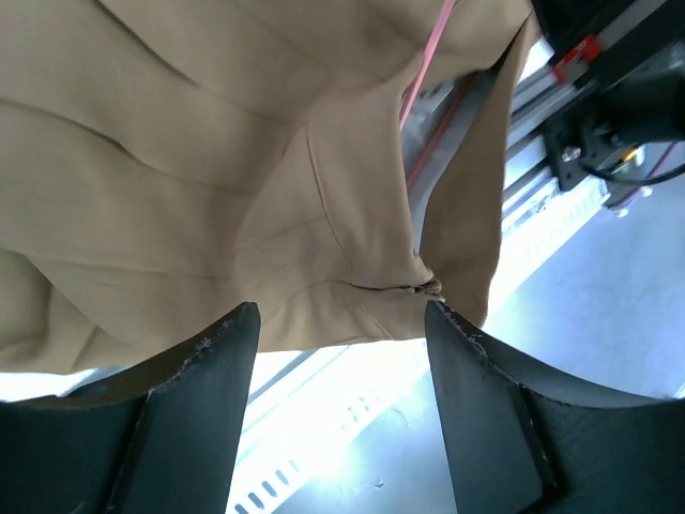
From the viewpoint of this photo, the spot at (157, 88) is twenty centimetres away.
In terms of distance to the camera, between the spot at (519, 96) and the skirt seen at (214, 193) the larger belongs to the spot at (519, 96).
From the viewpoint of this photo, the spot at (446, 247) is twenty-eight centimetres away.
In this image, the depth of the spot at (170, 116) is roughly twenty-one centimetres.
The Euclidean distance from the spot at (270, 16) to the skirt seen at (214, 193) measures ten centimetres.
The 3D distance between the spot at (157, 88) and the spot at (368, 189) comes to eleven centimetres.
